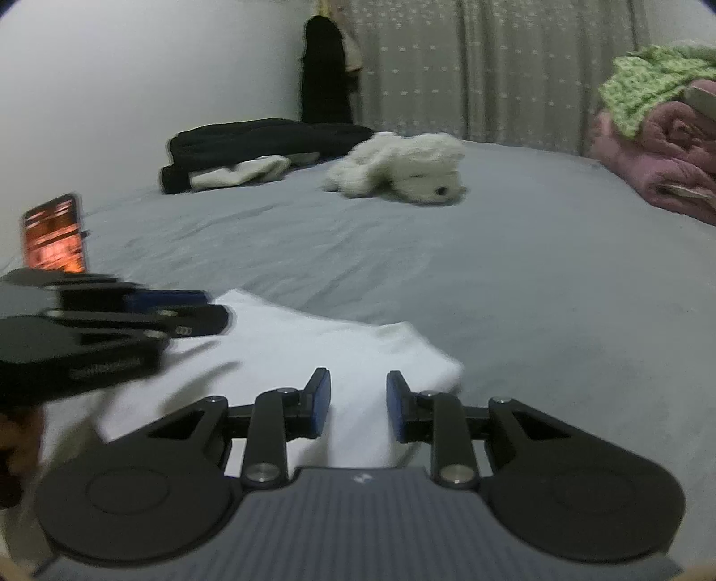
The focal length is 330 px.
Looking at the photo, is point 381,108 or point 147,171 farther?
point 381,108

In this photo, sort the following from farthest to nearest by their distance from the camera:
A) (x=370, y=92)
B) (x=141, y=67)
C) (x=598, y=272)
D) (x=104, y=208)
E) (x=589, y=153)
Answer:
(x=370, y=92), (x=589, y=153), (x=141, y=67), (x=104, y=208), (x=598, y=272)

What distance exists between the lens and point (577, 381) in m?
0.194

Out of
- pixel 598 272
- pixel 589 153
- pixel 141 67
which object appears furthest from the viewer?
pixel 589 153

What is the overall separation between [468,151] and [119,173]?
5.072 ft

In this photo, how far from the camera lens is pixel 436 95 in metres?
2.031

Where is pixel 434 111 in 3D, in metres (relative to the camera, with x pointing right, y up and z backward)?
(0.537, 1.331, -2.099)

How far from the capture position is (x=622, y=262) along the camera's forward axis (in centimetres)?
33.5

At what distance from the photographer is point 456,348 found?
0.777 feet

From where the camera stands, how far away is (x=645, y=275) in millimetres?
304

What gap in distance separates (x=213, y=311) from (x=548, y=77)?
8.026 ft

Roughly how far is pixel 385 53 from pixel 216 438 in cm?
266.6

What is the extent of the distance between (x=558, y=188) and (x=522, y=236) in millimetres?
354

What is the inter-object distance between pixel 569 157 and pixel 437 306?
1.220 metres

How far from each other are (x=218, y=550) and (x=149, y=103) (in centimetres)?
190.3

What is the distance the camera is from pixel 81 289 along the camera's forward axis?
0.142 meters

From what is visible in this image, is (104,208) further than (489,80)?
No

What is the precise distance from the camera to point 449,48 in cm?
178.9

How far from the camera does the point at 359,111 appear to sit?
2346 mm

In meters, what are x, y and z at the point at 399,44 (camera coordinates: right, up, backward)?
(0.291, 1.835, -1.912)

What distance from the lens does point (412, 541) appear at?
39 millimetres

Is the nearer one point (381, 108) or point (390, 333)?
point (390, 333)

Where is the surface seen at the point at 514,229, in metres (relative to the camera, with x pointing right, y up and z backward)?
(0.217, 0.096, -0.430)
